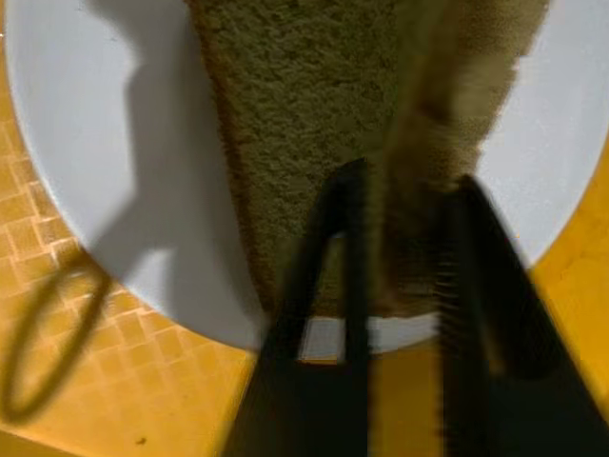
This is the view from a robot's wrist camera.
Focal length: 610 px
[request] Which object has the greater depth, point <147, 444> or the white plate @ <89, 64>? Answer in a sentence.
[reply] Comparing how far point <147, 444> and the white plate @ <89, 64> are from the camera, the farther is point <147, 444>.
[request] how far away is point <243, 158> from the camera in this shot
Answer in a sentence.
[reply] The depth of point <243, 158> is 15.5 cm.
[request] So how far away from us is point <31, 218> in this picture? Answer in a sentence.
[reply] The range from the camera to point <31, 218> is 19.1 cm.
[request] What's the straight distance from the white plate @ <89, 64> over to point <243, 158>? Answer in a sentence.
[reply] As the crow flies, the white plate @ <89, 64> to point <243, 158> is 5.5 cm.
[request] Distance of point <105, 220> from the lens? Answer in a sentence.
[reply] Point <105, 220> lies at roughly 17.8 cm from the camera.
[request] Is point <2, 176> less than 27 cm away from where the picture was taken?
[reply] yes
